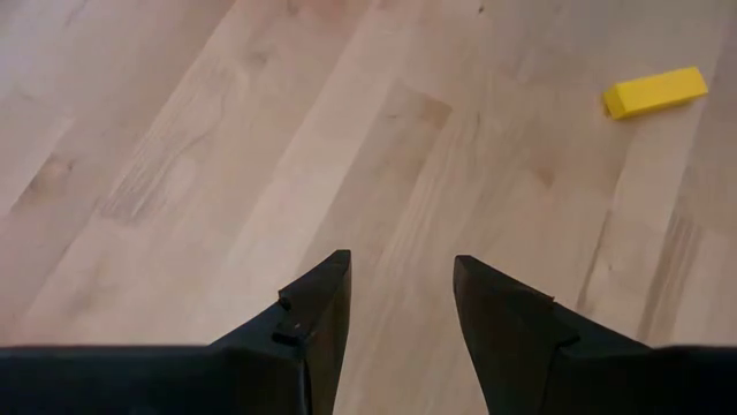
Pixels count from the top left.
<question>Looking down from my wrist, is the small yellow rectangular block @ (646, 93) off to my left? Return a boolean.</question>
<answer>false</answer>
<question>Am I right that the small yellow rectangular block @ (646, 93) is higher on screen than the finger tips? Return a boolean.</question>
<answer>true</answer>
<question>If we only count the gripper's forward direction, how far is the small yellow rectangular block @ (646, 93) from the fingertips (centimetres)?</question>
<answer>20.2 centimetres</answer>
